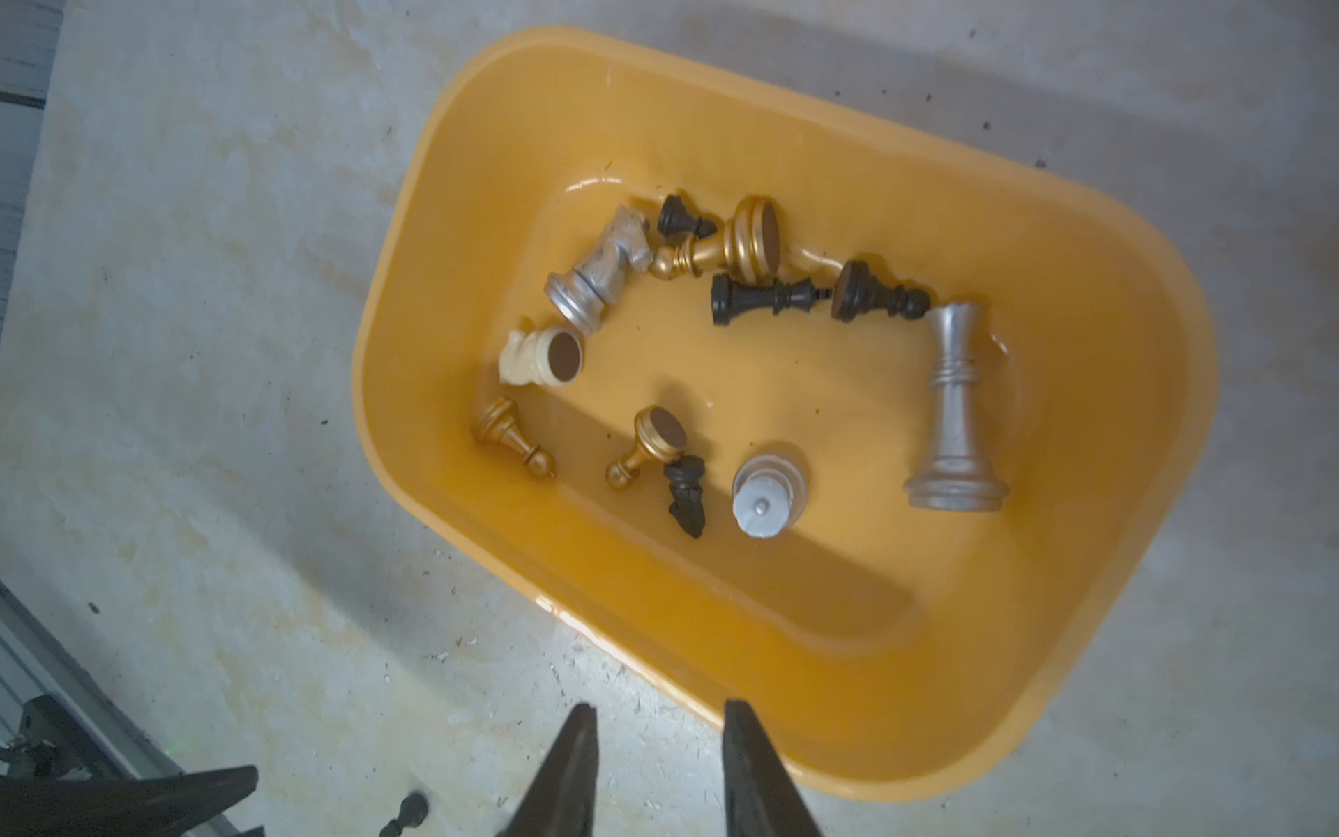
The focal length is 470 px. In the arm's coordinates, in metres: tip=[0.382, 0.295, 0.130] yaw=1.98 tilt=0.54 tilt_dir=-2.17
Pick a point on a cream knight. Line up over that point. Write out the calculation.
Cream knight: pixel (540, 356)
Where the gripper would land: (744, 562)
Error right in the image: about -0.085 m
Error up in the image: about 0.081 m
Image right, in the arm's axes = (cos(yaw), sin(yaw)) = (cos(1.98), sin(1.98)) = (-0.398, 0.917)
Image up, in the arm's axes = (-sin(yaw), cos(yaw)) = (-0.917, -0.398)
Move = error right * image right + error up * image up = -0.085 * (-0.398, 0.917) + 0.081 * (-0.917, -0.398) = (-0.040, -0.110) m
New position = tip + move = (0.382, 0.295) + (-0.040, -0.110) = (0.342, 0.185) m
Distance to move = sqrt((-0.040)^2 + (-0.110)^2) = 0.117 m
Lined up before the move (within 0.02 m)? 0.117 >= 0.02, so no
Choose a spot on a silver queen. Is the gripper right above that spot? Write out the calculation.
Silver queen: pixel (952, 407)
Where the gripper would land: (744, 562)
Error right in the image: about 0.073 m
Error up in the image: about 0.061 m
Image right, in the arm's axes = (cos(yaw), sin(yaw)) = (cos(1.98), sin(1.98)) = (-0.398, 0.917)
Image up, in the arm's axes = (-sin(yaw), cos(yaw)) = (-0.917, -0.398)
Move = error right * image right + error up * image up = 0.073 * (-0.398, 0.917) + 0.061 * (-0.917, -0.398) = (-0.085, 0.043) m
New position = tip + move = (0.382, 0.295) + (-0.085, 0.043) = (0.297, 0.338) m
Distance to move = sqrt((-0.085)^2 + 0.043^2) = 0.095 m
Lined up (within 0.02 m)? 0.095 >= 0.02, so no
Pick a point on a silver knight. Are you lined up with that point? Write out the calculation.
Silver knight: pixel (600, 273)
Where the gripper would land: (744, 562)
Error right in the image: about -0.057 m
Error up in the image: about 0.113 m
Image right, in the arm's axes = (cos(yaw), sin(yaw)) = (cos(1.98), sin(1.98)) = (-0.398, 0.917)
Image up, in the arm's axes = (-sin(yaw), cos(yaw)) = (-0.917, -0.398)
Move = error right * image right + error up * image up = -0.057 * (-0.398, 0.917) + 0.113 * (-0.917, -0.398) = (-0.081, -0.097) m
New position = tip + move = (0.382, 0.295) + (-0.081, -0.097) = (0.301, 0.198) m
Distance to move = sqrt((-0.081)^2 + (-0.097)^2) = 0.126 m
Lined up (within 0.02 m)? 0.126 >= 0.02, so no
